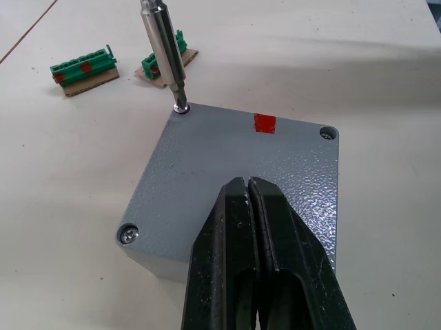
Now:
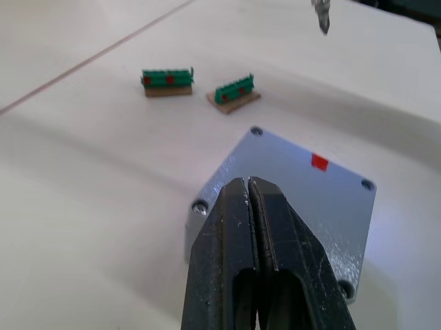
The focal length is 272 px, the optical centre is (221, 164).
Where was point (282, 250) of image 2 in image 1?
on the gripper
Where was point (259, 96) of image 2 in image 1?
[196, 53]
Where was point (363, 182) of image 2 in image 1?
[322, 131]
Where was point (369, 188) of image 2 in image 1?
[331, 136]
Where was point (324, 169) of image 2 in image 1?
[271, 131]
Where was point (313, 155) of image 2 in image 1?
[256, 118]
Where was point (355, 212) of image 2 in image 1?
[315, 174]
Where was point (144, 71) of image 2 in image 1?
[53, 69]
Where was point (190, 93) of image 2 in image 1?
[117, 76]
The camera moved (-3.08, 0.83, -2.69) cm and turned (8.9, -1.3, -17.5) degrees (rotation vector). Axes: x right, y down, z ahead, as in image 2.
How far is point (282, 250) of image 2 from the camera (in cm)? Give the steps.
In image 1: it moves with the camera, so can't triangulate
Estimated depth: about 6.0 cm
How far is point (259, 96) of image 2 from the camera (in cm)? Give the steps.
In image 1: (196, 53)
Lens distortion: small
With the camera's turn undone = (196, 53) rotated by (-8.9, 1.3, 17.5) degrees = (230, 98)
Shift in x = 230 - 259 = -29 px
Pixels from centre = 230 - 221 = 9 px
Depth = (focal length * move right - pixels from centre * move ahead) / shift = (272 * (-3.08) - 9 * (-2.69)) / (-29) = (-837.76 - (-24.21)) / (-29) = -813.55 / (-29) = 28.1 cm
